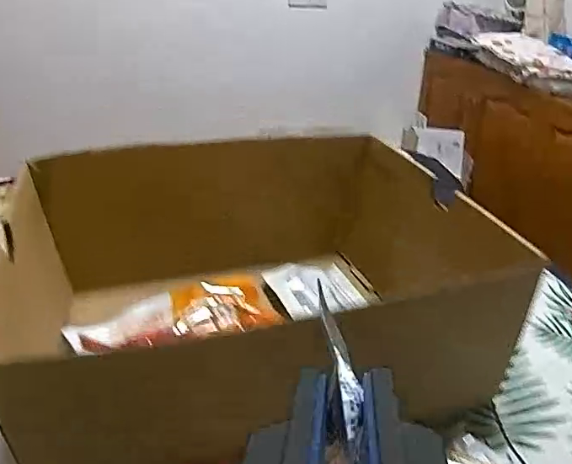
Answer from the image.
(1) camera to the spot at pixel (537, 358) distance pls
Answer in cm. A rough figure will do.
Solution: 38
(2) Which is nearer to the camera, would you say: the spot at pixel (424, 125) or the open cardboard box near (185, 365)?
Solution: open cardboard box near (185, 365)
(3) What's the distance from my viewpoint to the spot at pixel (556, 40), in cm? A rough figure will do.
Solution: 179
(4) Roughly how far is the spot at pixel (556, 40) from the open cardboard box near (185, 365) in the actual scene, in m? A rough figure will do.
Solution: 2.11
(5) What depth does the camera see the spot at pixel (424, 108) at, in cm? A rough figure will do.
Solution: 232
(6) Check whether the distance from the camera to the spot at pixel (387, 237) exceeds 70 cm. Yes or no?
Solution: no
